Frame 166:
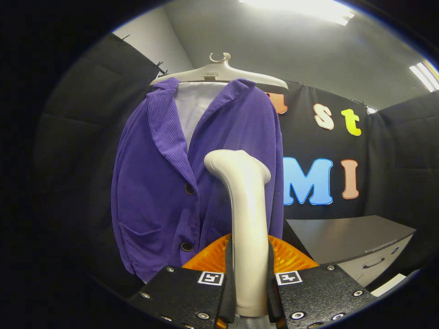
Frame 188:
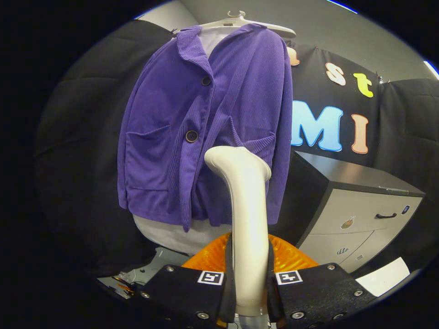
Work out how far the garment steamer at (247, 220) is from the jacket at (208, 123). 19.9 cm.
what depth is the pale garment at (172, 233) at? 32.1 cm.
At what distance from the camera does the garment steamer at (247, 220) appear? 11.2 cm.
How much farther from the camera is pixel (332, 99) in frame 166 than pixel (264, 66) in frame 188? 59.2 cm.
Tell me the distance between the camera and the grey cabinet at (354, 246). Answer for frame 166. 21.3 cm.
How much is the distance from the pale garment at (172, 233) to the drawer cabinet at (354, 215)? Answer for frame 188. 45.4 cm.
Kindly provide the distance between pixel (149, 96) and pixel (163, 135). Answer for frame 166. 11.0 cm.
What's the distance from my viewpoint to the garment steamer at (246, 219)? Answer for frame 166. 11.4 cm.
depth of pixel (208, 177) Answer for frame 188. 26.8 cm.
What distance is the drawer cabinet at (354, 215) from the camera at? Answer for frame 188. 22.8 cm.
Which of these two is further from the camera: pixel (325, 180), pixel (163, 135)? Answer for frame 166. Pixel (325, 180).
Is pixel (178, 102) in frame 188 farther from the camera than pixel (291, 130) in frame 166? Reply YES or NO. NO.
